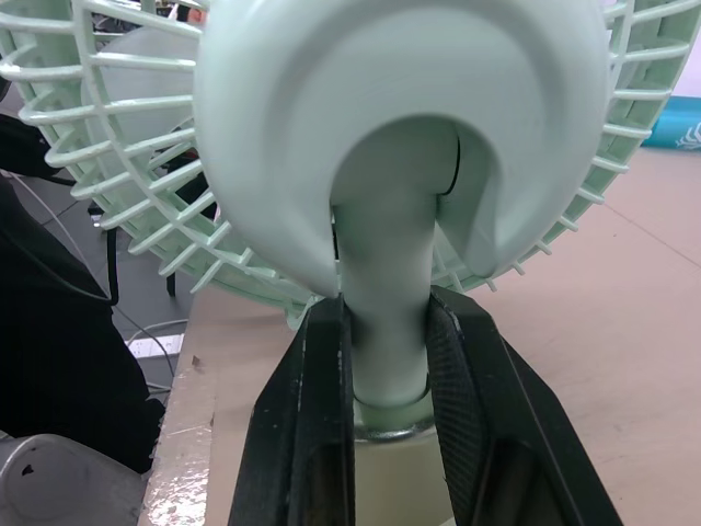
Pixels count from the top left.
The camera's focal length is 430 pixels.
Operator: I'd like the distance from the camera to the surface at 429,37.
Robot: ~2.0 inches
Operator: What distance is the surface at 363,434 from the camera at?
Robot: ~4.0 inches
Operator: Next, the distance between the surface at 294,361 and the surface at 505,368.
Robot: ~1.3 inches
